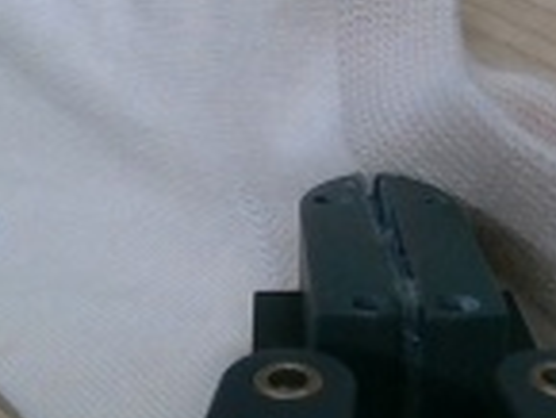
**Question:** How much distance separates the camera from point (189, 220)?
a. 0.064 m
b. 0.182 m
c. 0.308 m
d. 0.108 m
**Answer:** d. 0.108 m

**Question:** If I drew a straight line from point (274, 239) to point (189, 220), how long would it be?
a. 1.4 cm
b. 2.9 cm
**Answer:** a. 1.4 cm

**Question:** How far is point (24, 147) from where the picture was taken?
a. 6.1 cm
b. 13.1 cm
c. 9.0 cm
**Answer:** b. 13.1 cm

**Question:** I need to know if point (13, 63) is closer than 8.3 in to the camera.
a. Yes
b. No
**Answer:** a. Yes

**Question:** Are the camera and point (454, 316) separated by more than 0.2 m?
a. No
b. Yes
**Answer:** a. No

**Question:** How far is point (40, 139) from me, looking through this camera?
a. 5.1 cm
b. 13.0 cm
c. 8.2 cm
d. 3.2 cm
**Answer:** b. 13.0 cm

